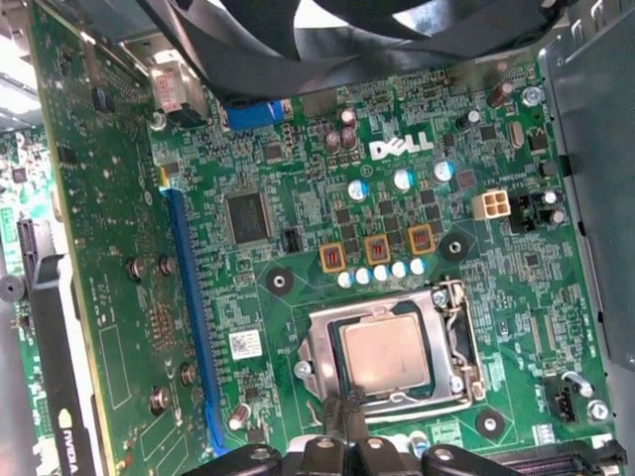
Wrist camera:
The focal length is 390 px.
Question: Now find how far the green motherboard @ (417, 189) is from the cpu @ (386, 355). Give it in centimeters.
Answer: Approx. 7.0 centimeters

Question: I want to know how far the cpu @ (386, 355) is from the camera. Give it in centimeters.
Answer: Approx. 15.9 centimeters

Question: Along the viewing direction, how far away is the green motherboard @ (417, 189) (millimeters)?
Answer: Approx. 165 millimeters

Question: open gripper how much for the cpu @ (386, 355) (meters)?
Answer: Approx. 0.033 meters

